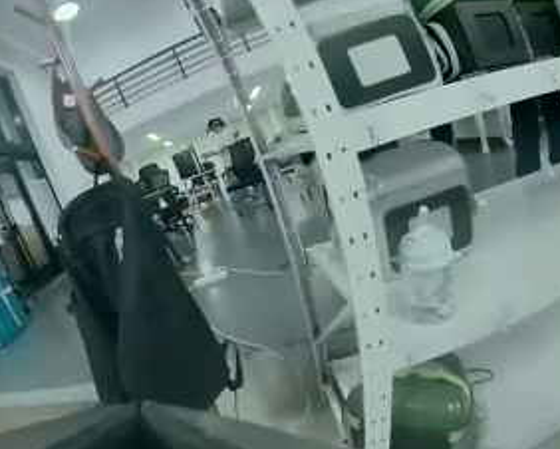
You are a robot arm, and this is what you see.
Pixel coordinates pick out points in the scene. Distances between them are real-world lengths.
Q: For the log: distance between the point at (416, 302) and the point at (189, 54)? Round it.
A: 21ft
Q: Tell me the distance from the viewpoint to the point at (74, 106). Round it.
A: 2ft
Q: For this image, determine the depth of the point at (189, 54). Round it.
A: 18ft
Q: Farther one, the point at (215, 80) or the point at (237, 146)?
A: the point at (215, 80)
